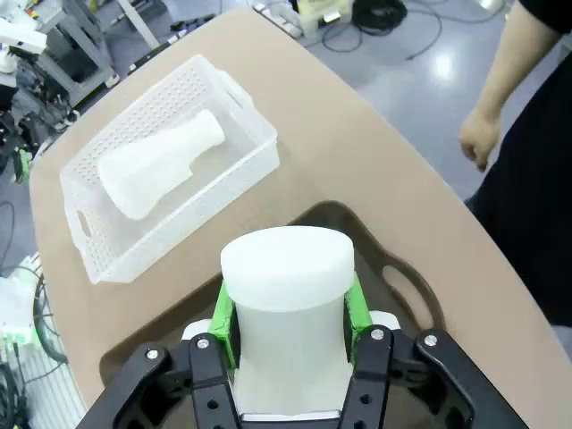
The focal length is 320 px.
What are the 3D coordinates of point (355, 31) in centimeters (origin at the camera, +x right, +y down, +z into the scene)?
(40.3, -111.9, 164.7)

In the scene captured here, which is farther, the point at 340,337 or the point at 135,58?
the point at 135,58

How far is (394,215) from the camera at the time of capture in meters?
0.37

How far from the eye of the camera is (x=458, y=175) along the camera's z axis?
4.185 feet

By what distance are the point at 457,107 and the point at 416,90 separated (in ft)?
0.74

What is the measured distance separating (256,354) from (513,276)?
0.34 metres

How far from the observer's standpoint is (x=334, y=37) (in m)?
1.66

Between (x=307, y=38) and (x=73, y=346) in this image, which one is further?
(x=307, y=38)

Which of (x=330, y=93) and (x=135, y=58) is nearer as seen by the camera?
(x=330, y=93)

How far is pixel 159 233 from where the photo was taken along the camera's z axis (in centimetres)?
35.6

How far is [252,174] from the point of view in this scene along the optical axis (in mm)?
388

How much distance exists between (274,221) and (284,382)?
0.28 meters

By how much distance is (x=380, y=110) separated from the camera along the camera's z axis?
144.2 centimetres

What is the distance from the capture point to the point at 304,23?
158.0 cm

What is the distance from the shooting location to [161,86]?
41.7 centimetres

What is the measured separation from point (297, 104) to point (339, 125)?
0.242ft

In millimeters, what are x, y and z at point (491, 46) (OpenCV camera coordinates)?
(1217, -1044, 1448)

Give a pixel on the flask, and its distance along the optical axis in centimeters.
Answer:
(156,164), 38.2 centimeters
